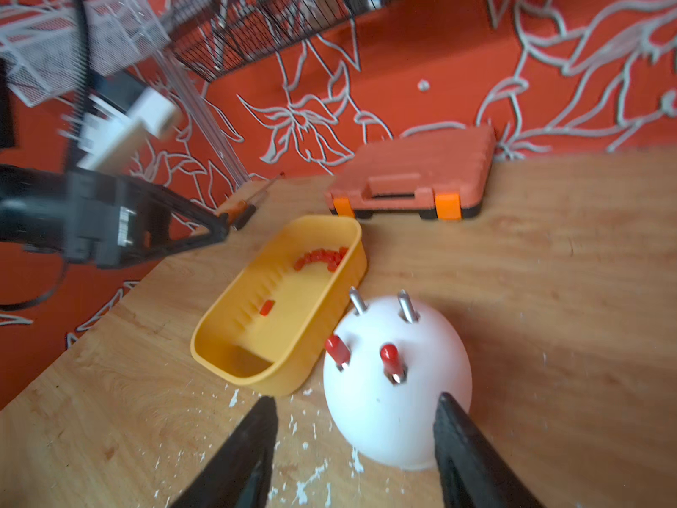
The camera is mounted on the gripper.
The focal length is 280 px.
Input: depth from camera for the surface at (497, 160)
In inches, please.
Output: roughly 20.4 inches
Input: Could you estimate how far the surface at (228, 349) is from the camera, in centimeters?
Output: roughly 40.7 centimeters
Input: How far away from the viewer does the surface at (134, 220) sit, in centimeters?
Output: roughly 24.9 centimeters
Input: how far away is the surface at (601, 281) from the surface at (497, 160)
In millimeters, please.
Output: roughly 310 millimeters
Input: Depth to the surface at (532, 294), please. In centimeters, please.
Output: roughly 29.8 centimeters
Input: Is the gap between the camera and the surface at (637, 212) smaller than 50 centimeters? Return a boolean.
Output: true
